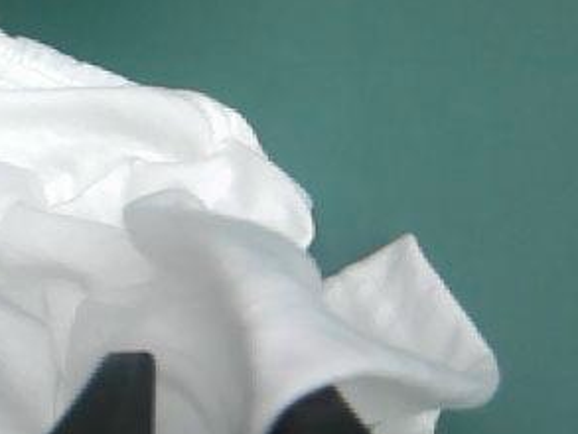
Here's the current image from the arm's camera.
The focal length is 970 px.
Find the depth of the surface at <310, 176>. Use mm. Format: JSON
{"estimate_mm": 256}
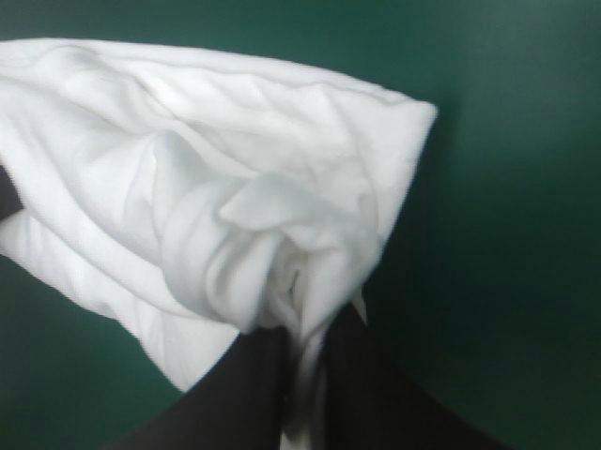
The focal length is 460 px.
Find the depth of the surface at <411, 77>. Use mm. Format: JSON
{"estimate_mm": 111}
